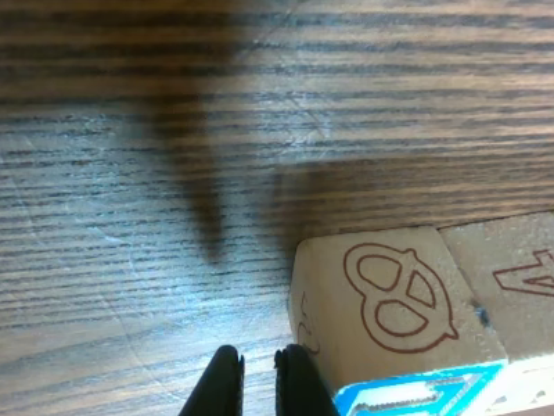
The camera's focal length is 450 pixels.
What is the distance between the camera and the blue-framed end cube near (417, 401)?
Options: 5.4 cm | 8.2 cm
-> 8.2 cm
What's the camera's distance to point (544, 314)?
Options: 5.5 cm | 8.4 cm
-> 8.4 cm
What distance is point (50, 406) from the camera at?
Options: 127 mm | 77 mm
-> 127 mm
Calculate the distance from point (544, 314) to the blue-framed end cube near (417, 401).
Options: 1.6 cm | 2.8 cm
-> 2.8 cm
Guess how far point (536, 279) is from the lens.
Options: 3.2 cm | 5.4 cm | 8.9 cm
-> 8.9 cm
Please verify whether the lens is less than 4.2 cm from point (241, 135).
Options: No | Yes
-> No
